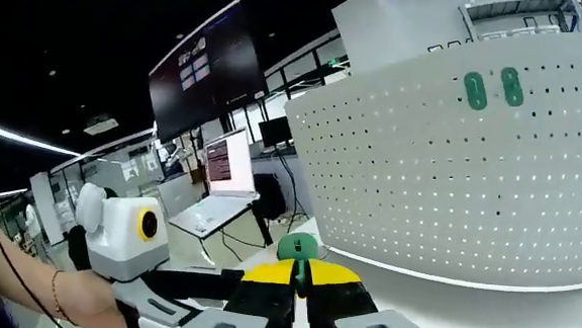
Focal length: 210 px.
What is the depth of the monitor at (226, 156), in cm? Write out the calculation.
Physical span ~ 23.4 cm
Endpoints: (224, 135), (232, 194)
Apparent span = sqrt((232 - 224)**2 + (194 - 135)**2) = 60 px
Distance = focal length * physical span / apparent span = 210 * 23.4 / 60 = 81.9 cm
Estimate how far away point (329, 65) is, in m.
3.678
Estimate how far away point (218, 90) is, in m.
0.628
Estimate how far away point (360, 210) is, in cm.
39.1
